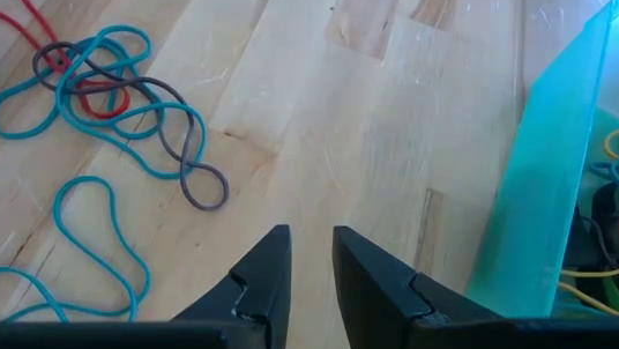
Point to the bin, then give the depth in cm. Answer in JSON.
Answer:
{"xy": [546, 195], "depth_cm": 17.8}

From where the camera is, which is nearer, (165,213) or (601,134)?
(165,213)

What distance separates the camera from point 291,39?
9.70 inches

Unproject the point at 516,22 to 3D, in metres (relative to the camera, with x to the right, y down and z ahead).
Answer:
(0.160, -0.117, 0.303)

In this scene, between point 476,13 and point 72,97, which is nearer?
point 72,97

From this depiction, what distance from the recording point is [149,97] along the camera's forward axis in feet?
0.673

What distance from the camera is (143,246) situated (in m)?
0.175

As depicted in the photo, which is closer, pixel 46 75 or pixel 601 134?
pixel 46 75

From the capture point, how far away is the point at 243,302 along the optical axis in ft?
0.206

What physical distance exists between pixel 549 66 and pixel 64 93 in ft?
0.994

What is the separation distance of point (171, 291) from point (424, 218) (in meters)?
0.139

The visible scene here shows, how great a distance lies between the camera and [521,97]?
271 mm

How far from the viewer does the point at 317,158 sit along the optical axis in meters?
0.215

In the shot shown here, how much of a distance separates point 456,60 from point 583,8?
148 mm

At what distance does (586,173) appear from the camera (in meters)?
0.254

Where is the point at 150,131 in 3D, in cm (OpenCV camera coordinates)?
(-8.6, -2.3, 19.8)

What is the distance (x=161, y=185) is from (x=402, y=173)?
0.443 ft

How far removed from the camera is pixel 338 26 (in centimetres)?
26.1
